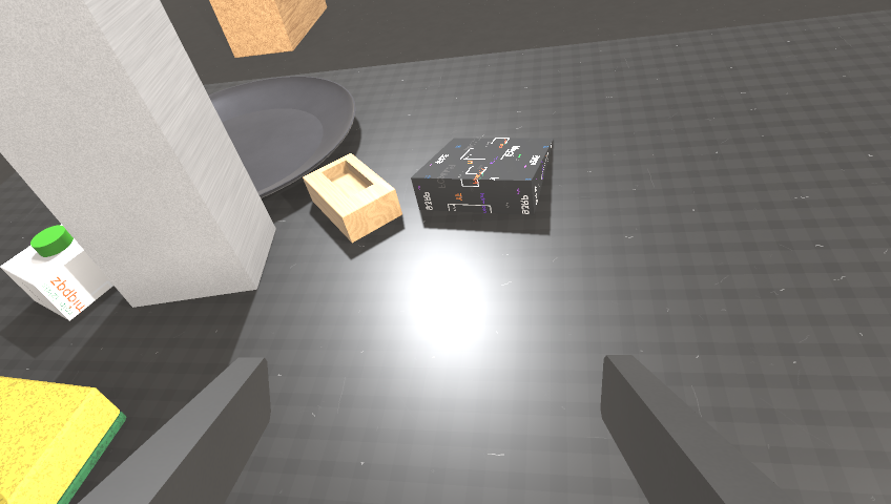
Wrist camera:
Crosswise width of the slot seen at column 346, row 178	2 cm
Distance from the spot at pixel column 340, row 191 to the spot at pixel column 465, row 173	10 cm
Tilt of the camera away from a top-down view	48 degrees
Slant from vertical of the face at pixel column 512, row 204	0 degrees
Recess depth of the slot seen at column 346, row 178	1 cm
